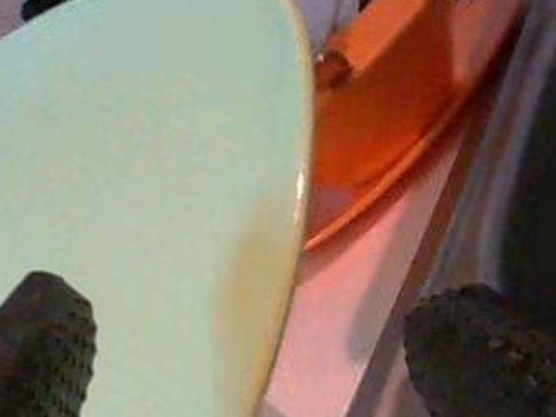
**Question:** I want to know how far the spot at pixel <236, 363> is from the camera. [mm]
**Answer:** 111 mm

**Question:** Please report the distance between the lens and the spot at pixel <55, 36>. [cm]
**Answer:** 20.8 cm

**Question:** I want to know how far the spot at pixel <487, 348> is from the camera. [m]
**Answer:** 0.084 m

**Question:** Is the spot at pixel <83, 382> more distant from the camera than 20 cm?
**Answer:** no

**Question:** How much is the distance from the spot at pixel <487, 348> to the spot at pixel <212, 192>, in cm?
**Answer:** 6.9 cm

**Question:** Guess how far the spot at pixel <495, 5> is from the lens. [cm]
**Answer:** 39.5 cm

